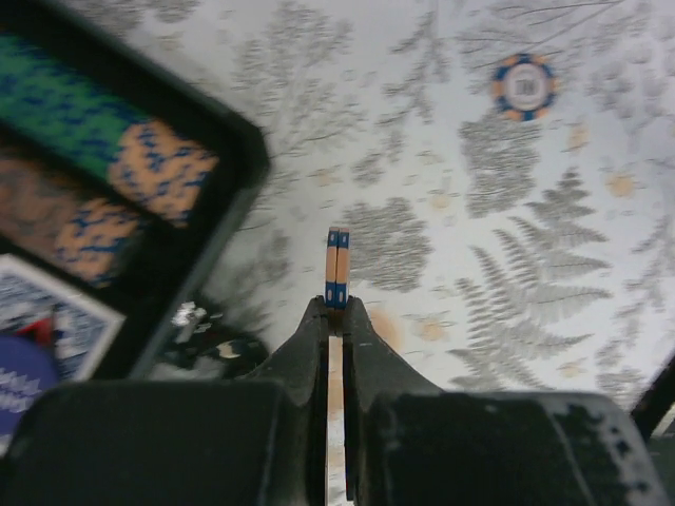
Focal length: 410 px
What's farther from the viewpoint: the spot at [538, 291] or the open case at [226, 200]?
spot at [538, 291]
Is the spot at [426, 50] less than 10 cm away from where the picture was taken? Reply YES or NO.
NO
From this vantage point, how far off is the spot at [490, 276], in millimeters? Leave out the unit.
259
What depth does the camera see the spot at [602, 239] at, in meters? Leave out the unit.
0.267
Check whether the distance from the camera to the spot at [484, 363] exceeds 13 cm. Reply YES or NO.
YES
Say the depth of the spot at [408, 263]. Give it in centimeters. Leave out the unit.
25.1
